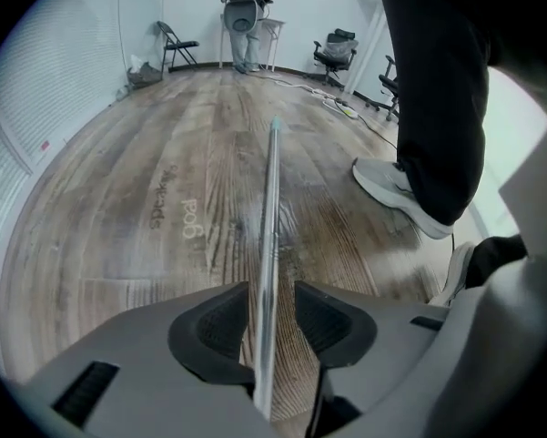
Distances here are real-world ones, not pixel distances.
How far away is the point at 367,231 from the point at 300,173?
14.3 centimetres

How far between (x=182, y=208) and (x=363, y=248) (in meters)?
0.252

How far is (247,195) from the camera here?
0.186 meters

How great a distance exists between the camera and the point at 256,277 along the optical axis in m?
0.136

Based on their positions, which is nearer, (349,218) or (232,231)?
(232,231)

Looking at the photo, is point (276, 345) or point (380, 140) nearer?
point (276, 345)

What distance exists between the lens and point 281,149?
0.255 metres

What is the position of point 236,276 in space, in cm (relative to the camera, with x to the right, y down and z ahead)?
(-3.8, 5.9, 13.3)

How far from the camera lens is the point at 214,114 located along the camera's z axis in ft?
1.022

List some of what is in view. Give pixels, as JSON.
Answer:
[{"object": "wooden floor", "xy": [144, 185]}, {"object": "white shoe", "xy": [392, 190]}]

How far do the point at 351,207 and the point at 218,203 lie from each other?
20.3 centimetres

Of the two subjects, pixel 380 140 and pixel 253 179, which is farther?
pixel 380 140

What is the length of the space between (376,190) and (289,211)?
0.182 metres

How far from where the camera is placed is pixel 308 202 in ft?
0.643

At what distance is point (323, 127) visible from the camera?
36.9 cm

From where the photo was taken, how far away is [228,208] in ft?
0.564

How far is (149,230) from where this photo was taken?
0.136 m

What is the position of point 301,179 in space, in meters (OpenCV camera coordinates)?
(0.046, -0.064, 0.219)
